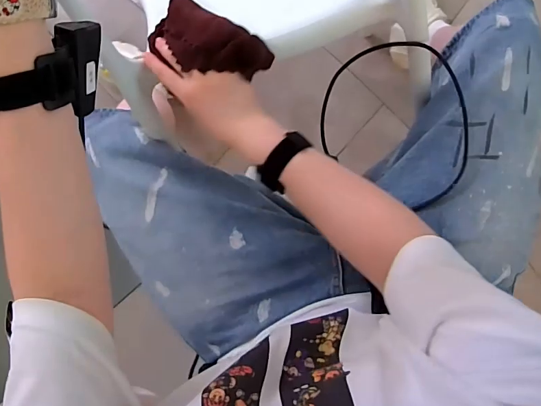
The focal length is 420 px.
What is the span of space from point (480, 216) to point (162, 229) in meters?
0.367

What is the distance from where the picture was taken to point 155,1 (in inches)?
18.54

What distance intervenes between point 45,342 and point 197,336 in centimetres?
29.5

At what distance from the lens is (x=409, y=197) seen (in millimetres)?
460

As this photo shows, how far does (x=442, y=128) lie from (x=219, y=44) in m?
0.277

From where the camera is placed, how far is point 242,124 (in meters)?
0.415

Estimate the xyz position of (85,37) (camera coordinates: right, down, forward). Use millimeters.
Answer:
(-129, -115, 259)

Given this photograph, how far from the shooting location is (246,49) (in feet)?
1.322

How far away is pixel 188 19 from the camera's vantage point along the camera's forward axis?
16.47 inches

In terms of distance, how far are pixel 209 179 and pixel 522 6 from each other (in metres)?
0.503

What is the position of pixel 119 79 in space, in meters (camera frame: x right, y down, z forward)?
(-0.166, -0.135, 0.431)

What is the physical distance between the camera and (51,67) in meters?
0.217

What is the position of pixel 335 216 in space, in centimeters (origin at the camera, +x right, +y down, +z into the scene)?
(5.7, 1.3, 36.4)

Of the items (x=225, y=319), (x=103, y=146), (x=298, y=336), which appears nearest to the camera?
(x=298, y=336)

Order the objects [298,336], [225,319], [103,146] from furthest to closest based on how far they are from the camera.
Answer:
[103,146]
[225,319]
[298,336]

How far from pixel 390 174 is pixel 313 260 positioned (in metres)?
0.137

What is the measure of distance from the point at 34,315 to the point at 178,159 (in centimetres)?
32.3

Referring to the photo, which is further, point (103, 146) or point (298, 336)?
point (103, 146)

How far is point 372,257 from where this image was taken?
0.366 m

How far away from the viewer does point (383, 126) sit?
0.973 metres

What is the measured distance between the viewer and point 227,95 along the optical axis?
416 mm
